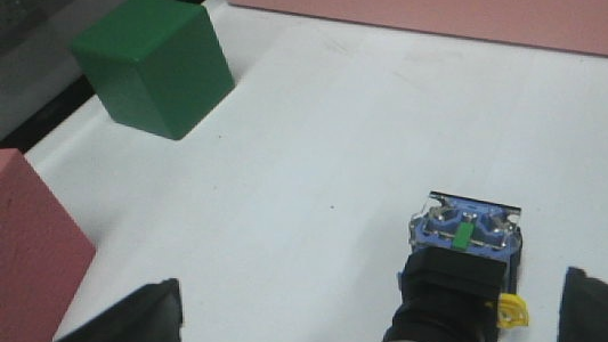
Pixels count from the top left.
The range from the camera to the green cube located at <151, 58> is 25.9 cm.
Side to side, the width of the green cube located at <151, 58> is about 6.9 cm.
